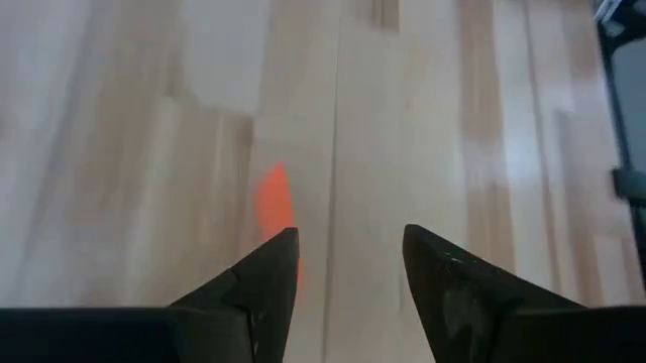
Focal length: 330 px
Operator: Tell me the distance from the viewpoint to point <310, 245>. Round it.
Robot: 17 cm
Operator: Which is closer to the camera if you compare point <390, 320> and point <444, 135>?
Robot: point <390, 320>
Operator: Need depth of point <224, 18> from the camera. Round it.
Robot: 18 cm
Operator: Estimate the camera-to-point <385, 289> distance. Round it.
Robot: 18 cm
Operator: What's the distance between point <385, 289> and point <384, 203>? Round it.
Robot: 5 cm
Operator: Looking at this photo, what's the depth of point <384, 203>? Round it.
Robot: 19 cm
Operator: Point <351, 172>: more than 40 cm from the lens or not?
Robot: no
